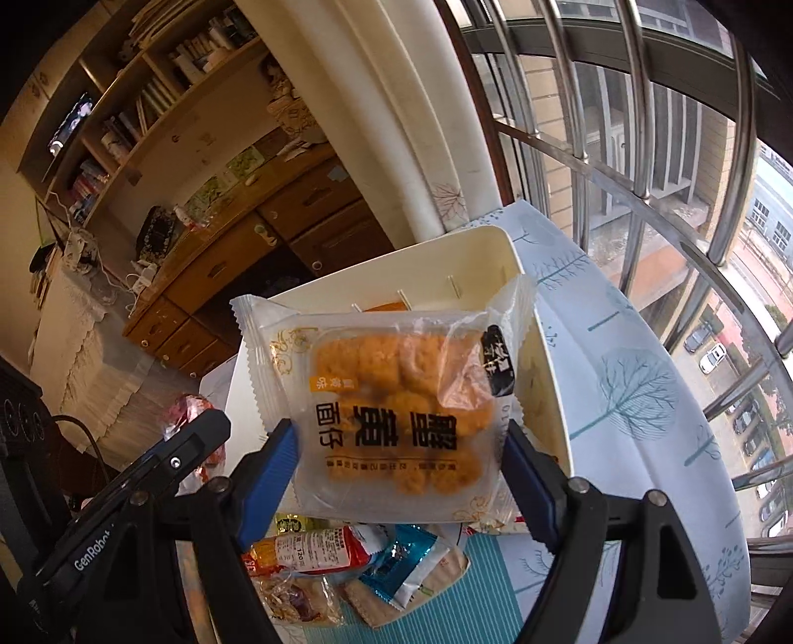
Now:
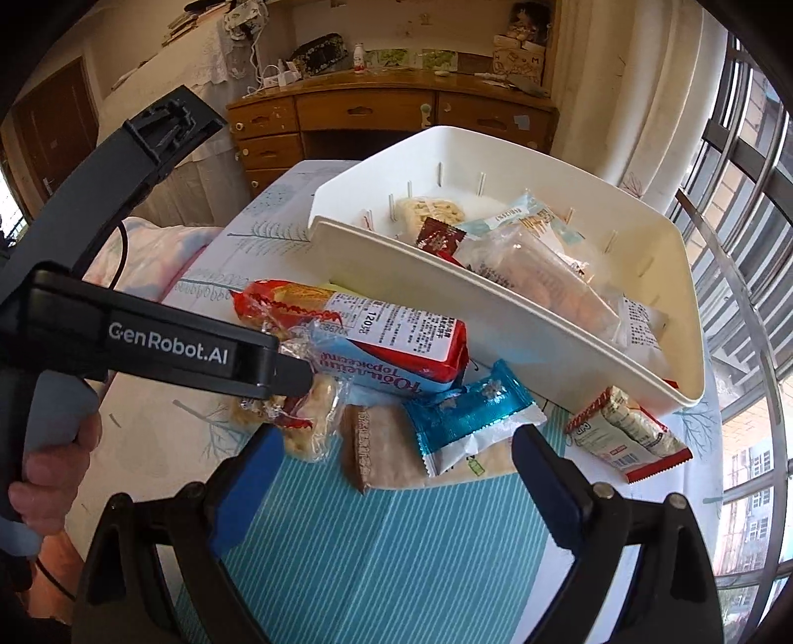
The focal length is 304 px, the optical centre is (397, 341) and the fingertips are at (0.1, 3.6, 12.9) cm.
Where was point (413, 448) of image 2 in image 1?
[381, 600]
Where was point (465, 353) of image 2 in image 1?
[360, 549]
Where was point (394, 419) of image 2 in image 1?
[362, 586]
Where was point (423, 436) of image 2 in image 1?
[380, 592]
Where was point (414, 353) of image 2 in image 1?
[332, 567]
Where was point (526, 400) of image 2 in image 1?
[432, 538]
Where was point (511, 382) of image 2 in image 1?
[416, 531]
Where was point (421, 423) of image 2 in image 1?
[376, 585]
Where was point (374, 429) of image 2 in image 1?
[358, 594]
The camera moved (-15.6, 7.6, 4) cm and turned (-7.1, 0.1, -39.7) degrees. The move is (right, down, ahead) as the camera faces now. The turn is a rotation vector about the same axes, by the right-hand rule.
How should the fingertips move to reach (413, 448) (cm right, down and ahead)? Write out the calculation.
Match in image 1: (381, 600)
Lens distortion: too large to triangulate
Depth by eye ≈ 18.4 cm
Right of the camera ≈ 1.0 cm
Down from the camera ≈ 6.8 cm
Offset = (right, down, depth) − fingertips = (1.0, 6.8, 18.4) − (0.1, 3.6, 12.9) = (0.9, 3.2, 5.5) cm
Between the fingers? no
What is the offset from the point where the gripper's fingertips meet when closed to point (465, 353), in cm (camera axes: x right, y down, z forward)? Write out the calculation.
Match in image 1: (360, 549)
Lens distortion: too large to triangulate
Depth by eye ≈ 17.4 cm
Right of the camera = (x − centre x) × depth ÷ focal length = (465 − 397) × 17.4 ÷ 304 = 3.9 cm
Down from the camera = (y − centre y) × depth ÷ focal length = (353 − 341) × 17.4 ÷ 304 = 0.7 cm
Offset = (right, down, depth) − fingertips = (3.9, 0.7, 17.4) − (0.1, 3.6, 12.9) = (3.8, -2.9, 4.5) cm
Between the fingers? no
